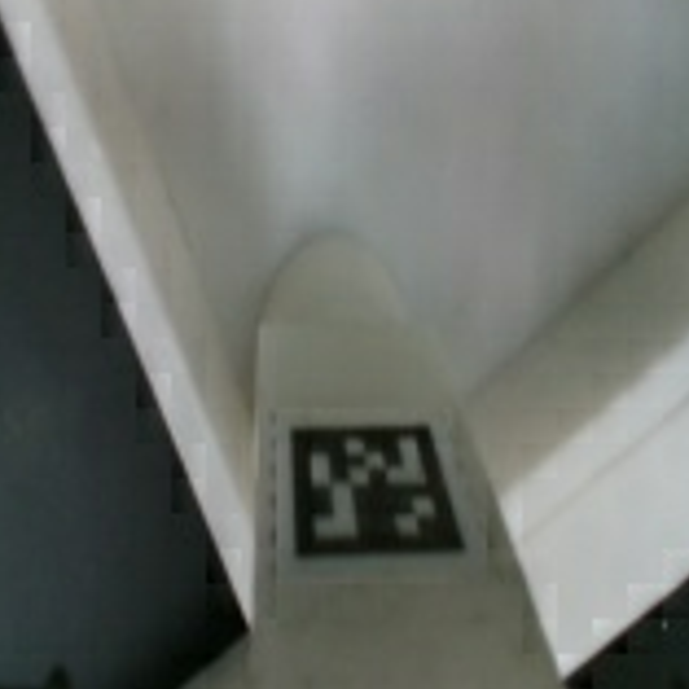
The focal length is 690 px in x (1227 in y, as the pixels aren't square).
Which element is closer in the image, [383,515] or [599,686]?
[383,515]

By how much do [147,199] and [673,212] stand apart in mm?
104

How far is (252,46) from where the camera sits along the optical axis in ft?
0.43

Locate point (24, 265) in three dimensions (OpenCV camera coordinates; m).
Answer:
(-0.065, -0.009, 0.139)

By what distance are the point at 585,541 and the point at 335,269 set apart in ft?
0.18

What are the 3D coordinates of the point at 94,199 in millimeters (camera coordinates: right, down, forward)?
(-39, -13, 107)

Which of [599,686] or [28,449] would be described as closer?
[28,449]

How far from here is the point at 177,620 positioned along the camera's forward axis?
6.25 inches

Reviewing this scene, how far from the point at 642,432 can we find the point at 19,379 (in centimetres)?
12.3

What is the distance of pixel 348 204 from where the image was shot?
13.9 centimetres

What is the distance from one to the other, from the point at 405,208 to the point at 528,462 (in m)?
0.04

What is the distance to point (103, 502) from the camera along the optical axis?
0.495ft

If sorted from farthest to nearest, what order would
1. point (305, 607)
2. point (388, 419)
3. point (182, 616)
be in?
1. point (182, 616)
2. point (388, 419)
3. point (305, 607)

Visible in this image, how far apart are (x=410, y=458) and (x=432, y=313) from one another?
0.05m

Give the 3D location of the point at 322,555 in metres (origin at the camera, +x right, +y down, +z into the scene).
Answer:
(-0.003, 0.014, 0.080)

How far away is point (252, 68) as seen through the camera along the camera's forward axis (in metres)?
0.13

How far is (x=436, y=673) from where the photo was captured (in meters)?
0.07

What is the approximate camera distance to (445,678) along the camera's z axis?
2.68 inches

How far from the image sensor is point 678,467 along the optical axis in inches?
5.05

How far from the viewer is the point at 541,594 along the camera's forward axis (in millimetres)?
132

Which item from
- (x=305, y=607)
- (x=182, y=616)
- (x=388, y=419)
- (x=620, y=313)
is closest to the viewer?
(x=305, y=607)

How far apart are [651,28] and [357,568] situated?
0.312ft

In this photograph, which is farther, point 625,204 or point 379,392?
point 625,204
